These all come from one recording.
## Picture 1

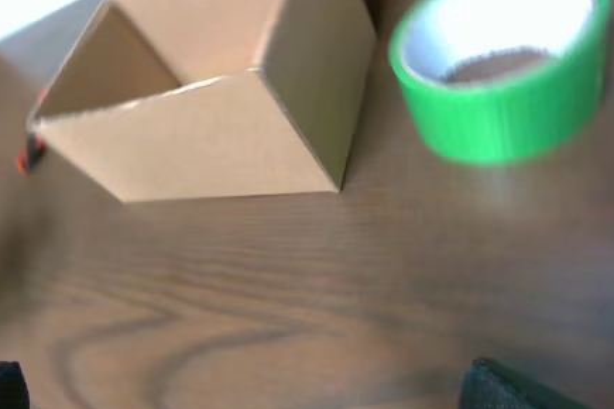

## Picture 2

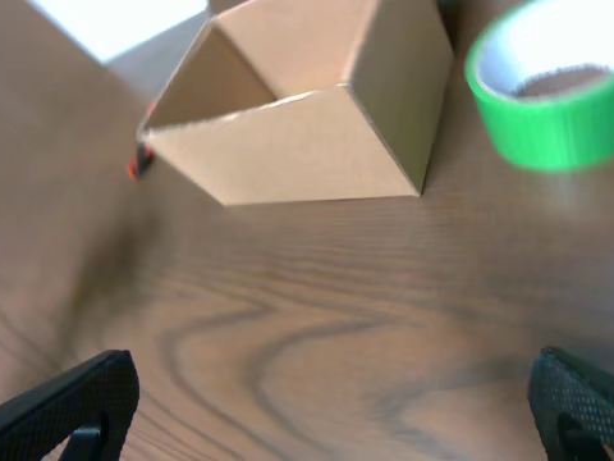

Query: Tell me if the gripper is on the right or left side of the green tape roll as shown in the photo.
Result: left
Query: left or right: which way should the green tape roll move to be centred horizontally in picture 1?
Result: left
